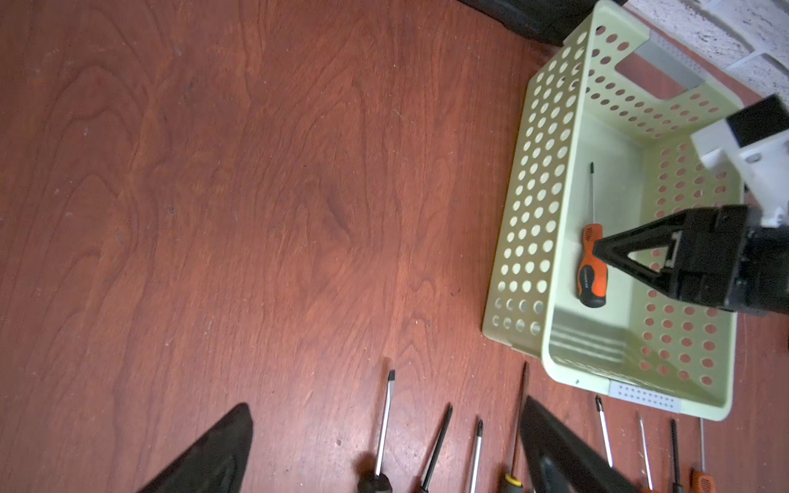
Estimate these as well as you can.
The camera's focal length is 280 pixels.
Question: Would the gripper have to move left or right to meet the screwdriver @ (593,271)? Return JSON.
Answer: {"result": "right"}

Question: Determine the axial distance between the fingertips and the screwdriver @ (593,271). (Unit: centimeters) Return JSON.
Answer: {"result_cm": 18.1}

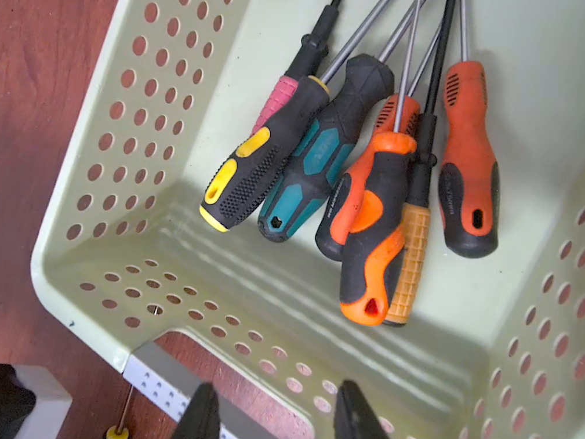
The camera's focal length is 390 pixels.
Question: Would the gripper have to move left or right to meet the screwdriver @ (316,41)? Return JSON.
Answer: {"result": "right"}

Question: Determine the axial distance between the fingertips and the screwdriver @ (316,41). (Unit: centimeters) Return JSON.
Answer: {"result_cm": 15.7}

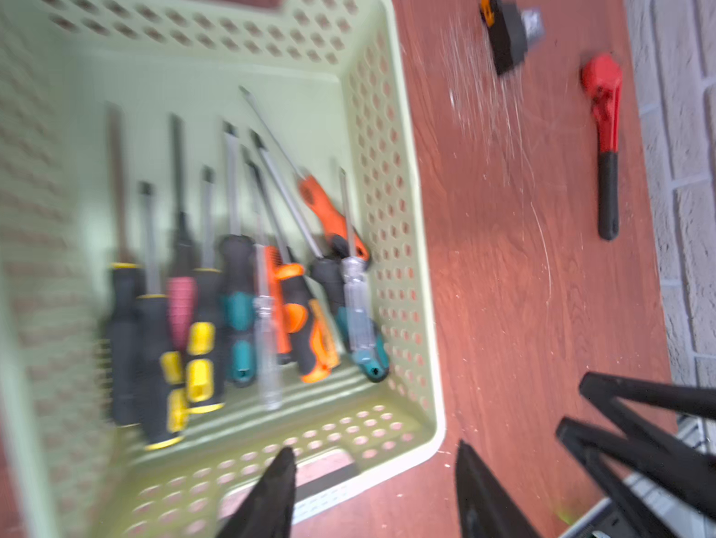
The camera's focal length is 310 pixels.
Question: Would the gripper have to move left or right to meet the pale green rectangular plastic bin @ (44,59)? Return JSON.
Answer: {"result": "left"}

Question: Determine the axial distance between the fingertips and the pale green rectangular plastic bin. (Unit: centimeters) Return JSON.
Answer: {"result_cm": 15.8}

